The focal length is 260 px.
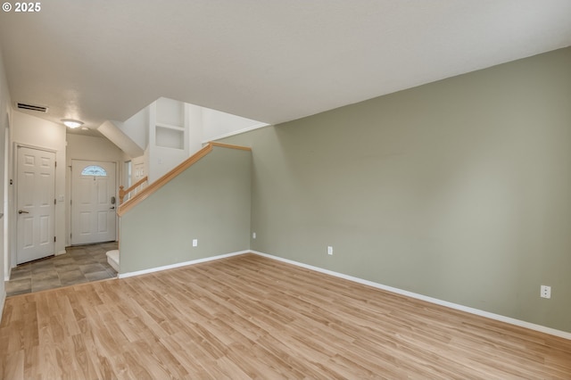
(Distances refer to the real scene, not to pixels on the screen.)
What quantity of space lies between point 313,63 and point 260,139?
2698 millimetres

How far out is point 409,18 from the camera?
73.9 inches

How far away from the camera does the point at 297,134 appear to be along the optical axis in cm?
443

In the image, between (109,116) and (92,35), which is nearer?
(92,35)

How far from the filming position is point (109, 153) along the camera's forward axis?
6.56 metres

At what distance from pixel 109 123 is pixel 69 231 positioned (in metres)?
3.00

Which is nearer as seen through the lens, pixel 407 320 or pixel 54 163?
pixel 407 320

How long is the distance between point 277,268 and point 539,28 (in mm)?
3963

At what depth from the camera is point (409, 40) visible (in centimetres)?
214

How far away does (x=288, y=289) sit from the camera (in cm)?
333

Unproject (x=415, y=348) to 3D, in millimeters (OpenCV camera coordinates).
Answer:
(1067, 1302, 2107)

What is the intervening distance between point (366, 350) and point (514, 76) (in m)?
2.87

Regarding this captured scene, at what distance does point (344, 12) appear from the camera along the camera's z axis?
1.82 meters

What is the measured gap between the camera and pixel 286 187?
15.1 ft

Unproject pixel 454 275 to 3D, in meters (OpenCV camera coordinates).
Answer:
(1.84, 0.93, 2.79)

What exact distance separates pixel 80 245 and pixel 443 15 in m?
7.72

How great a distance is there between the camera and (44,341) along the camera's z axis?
7.06ft

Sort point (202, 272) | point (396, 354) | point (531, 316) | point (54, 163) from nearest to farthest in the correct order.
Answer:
point (396, 354) < point (531, 316) < point (202, 272) < point (54, 163)

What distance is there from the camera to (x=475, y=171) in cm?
268

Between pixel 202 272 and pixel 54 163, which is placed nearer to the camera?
pixel 202 272

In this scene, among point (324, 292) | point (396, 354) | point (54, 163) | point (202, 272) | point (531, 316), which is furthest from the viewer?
point (54, 163)

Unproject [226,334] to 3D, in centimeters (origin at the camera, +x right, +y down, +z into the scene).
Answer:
(-53, 128, 227)

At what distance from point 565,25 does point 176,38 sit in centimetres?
304
